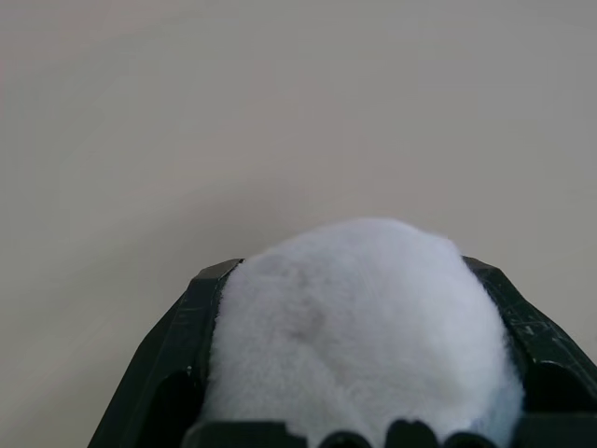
The camera sees the white fluffy ball at pixel (359, 327) at a depth of 2 in.
The picture puts pixel (504, 278) at a depth of 3 in.
Straight-line distance, the white fluffy ball at pixel (359, 327) to pixel (476, 303): 1 in.
The distance from the camera to pixel (194, 281) is 3 in.
